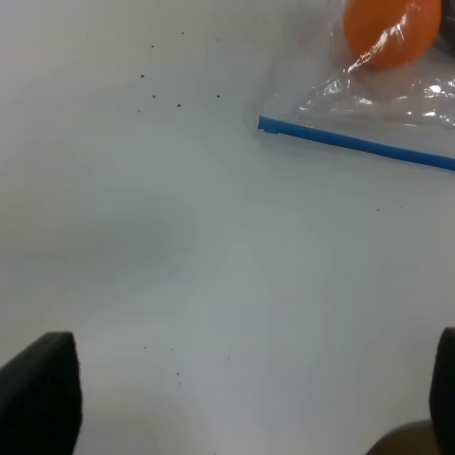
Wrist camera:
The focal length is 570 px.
Where does the blue strip at (270, 125) sit laterally compared with the fingertips, in inches?
Answer: 0.5 in to the right
The bag at (418, 81), relative to the gripper: left side or right side?
Answer: right
How should I move — left/right, up/down — so the gripper aims at the orange at (375, 30), in inches?
Answer: 2.3 in to the right / 2.2 in up
